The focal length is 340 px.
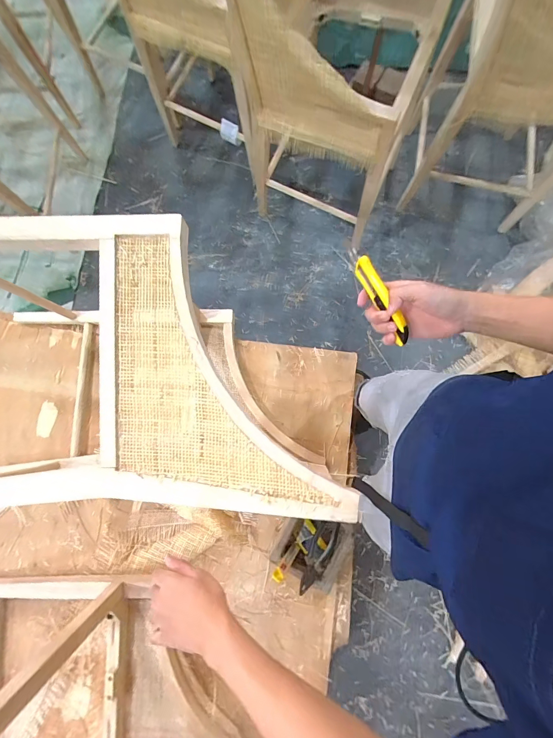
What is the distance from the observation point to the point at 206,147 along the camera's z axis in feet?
5.195

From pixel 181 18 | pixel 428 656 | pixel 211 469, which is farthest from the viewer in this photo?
pixel 428 656

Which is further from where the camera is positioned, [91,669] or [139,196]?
[139,196]

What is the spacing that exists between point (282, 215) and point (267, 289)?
1.234 feet

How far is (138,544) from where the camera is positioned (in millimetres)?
932

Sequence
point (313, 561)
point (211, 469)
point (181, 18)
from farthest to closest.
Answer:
point (181, 18), point (313, 561), point (211, 469)

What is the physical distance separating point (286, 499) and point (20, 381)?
973mm

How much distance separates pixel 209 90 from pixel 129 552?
82.30 inches

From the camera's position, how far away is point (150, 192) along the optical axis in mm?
1603

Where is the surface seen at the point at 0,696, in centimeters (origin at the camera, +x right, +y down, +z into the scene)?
(-45.5, 53.9, 55.9)

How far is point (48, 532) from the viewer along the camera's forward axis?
0.957 metres

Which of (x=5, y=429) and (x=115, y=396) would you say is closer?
(x=115, y=396)

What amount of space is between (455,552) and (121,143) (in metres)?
2.033

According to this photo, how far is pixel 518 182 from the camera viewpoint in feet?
4.805

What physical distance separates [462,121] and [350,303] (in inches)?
27.79

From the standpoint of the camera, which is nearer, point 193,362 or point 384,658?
point 193,362

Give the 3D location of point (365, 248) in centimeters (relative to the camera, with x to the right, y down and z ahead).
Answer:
(38.8, -52.7, 148.3)

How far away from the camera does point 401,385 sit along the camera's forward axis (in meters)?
0.656

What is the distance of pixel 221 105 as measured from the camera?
6.015ft

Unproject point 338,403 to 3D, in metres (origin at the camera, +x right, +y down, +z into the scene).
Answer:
(0.183, 0.100, 0.994)

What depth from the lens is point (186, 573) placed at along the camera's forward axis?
47.4 centimetres

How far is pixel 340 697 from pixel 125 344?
145.0cm

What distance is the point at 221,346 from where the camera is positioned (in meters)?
1.035
